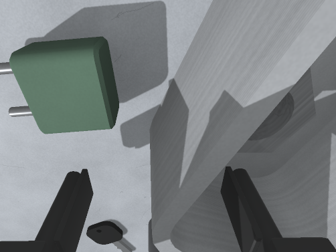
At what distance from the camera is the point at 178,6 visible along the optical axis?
0.081m

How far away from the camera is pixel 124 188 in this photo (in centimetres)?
13.6

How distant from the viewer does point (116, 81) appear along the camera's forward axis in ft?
0.312

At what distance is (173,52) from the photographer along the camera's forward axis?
9.0 cm

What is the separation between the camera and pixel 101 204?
0.144 m

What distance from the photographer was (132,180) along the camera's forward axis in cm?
13.3

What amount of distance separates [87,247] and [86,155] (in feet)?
0.354

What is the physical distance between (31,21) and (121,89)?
0.044 m

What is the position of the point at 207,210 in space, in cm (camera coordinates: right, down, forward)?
(1.7, 3.8, 9.5)

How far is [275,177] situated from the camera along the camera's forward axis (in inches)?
5.14

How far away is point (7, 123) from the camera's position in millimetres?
102

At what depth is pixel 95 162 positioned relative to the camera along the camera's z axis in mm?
121

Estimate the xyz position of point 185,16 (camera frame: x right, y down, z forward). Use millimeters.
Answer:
(7, -43, 83)

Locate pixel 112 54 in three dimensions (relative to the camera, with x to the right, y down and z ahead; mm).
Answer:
(-24, -31, 88)
